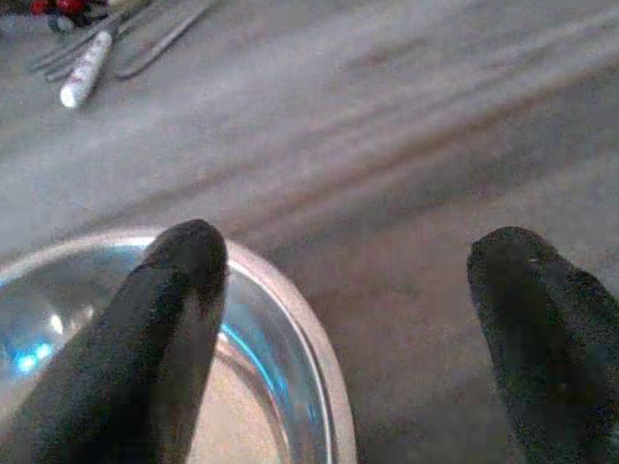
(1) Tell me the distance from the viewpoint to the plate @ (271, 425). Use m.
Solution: 0.124 metres
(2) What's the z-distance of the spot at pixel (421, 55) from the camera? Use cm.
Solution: 22.2 centimetres
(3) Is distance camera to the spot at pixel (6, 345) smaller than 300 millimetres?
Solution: Yes
